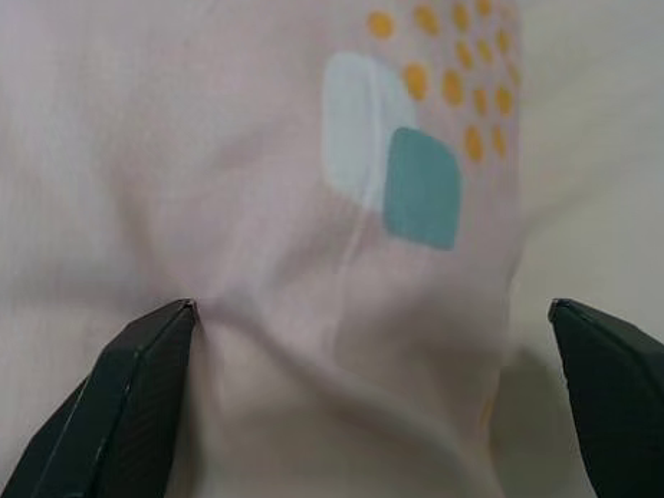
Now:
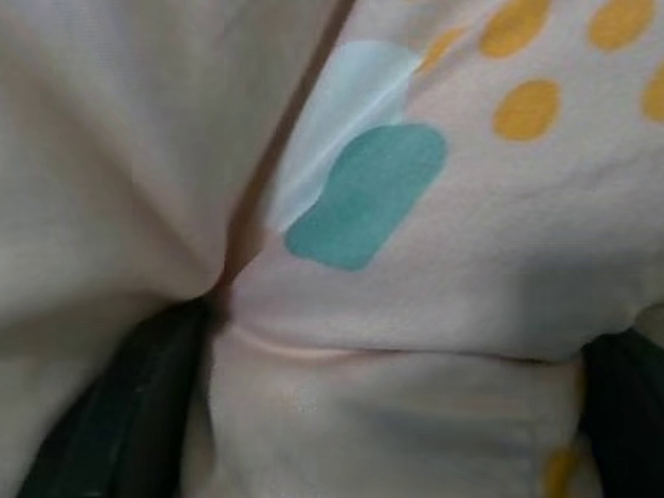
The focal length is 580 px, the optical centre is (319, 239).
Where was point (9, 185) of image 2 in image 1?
out of view
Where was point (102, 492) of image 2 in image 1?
on the gripper
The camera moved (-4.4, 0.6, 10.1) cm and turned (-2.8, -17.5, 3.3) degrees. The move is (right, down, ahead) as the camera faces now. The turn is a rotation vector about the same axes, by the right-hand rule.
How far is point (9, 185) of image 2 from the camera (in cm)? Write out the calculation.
In image 1: out of view, so can't triangulate
Depth: about 6.8 cm
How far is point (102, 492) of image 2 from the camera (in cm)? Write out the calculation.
In image 1: it moves with the camera, so can't triangulate
Depth: about 6.2 cm
